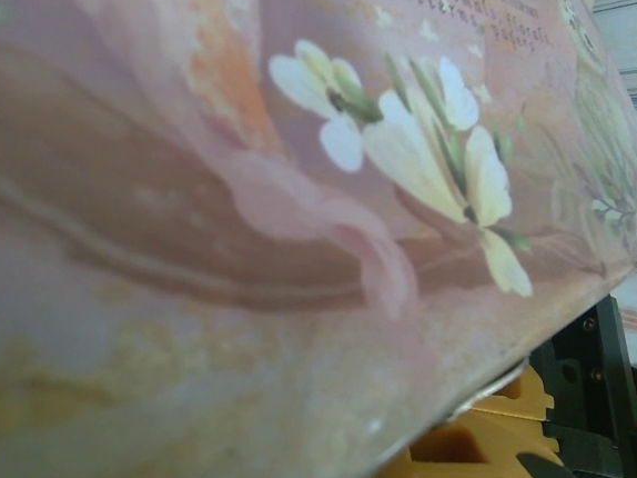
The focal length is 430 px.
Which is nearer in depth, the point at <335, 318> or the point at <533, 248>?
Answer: The point at <335, 318>.
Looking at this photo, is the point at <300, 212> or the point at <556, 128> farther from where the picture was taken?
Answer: The point at <556, 128>.
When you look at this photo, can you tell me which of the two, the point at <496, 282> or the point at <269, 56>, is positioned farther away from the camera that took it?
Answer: The point at <496, 282>.
